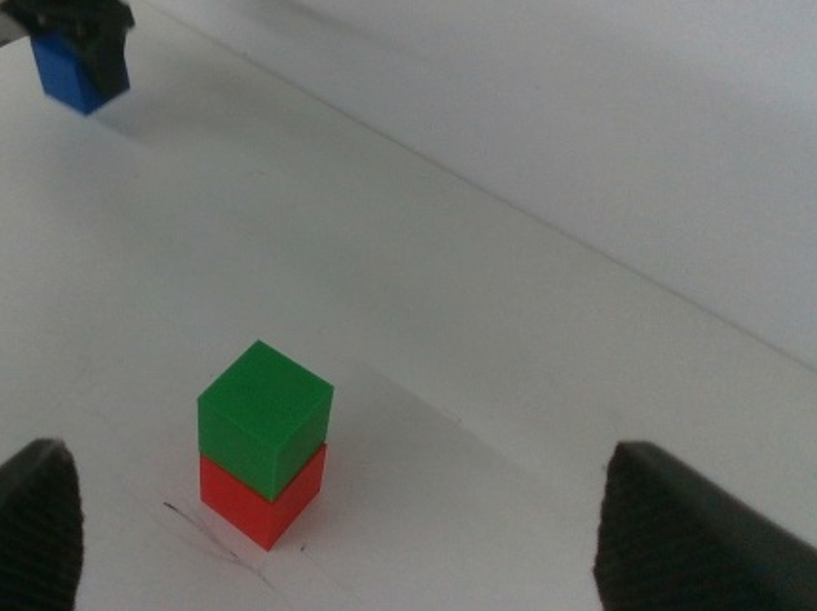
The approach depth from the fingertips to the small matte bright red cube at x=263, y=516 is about 11.2 in.
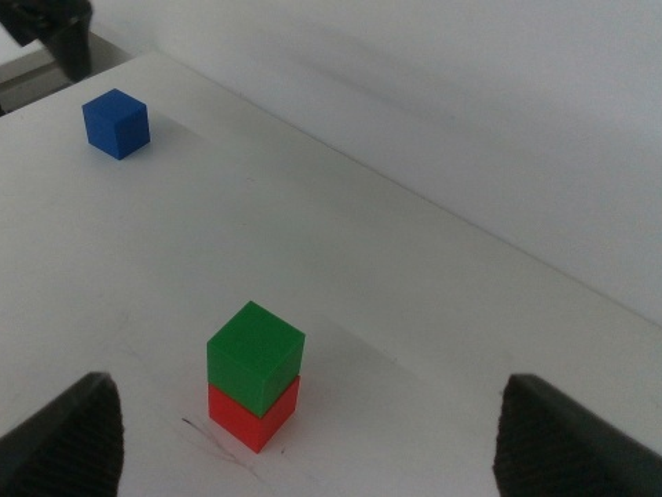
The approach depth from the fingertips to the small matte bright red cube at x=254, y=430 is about 11.3 in.
